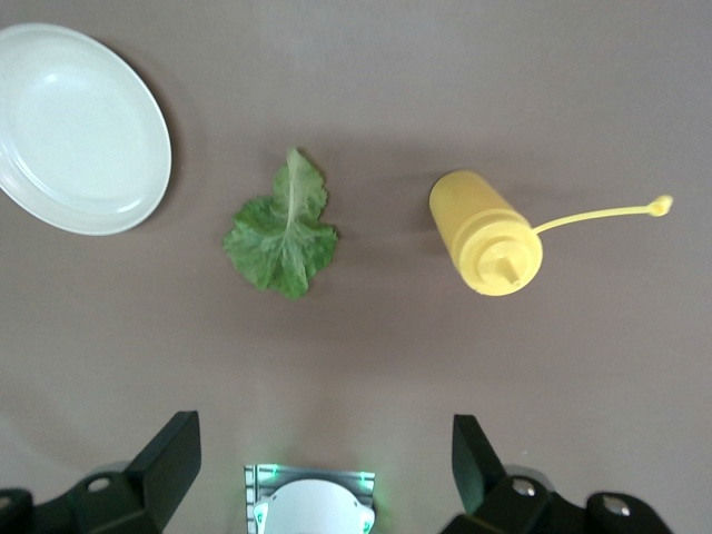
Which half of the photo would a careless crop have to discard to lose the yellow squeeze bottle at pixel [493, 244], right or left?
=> Right
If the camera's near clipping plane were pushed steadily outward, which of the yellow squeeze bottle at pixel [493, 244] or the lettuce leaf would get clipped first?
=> The yellow squeeze bottle
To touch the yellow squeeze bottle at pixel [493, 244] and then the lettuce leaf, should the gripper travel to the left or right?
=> Left
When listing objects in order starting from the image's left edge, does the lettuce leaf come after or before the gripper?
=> Before
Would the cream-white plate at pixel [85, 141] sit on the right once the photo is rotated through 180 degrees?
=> Yes
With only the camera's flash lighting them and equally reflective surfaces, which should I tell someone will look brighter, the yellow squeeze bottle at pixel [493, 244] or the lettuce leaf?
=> The yellow squeeze bottle
